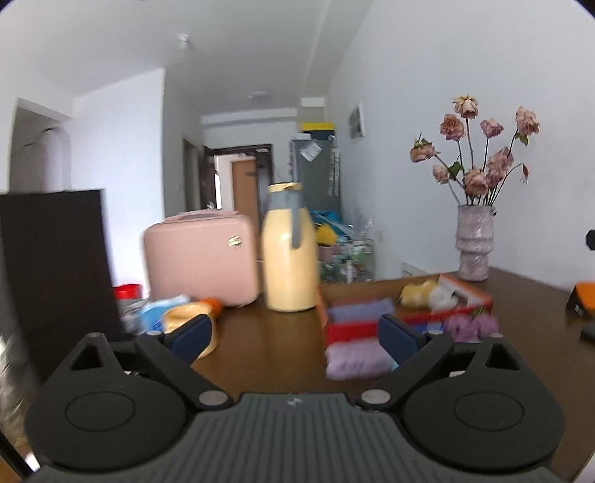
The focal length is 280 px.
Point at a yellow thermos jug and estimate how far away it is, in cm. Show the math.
Position in the image: (290, 252)
Edge pixels: (284, 182), (294, 311)
Size in pixels = √((294 − 284)² + (311 − 182)²) = 129 px
Physical size ≈ 30.8 cm
Depth = focal length × physical size / size in pixels = 280 × 30.8 / 129 = 66.9 cm
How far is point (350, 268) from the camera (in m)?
2.340
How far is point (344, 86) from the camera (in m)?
2.582
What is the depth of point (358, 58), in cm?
202.6
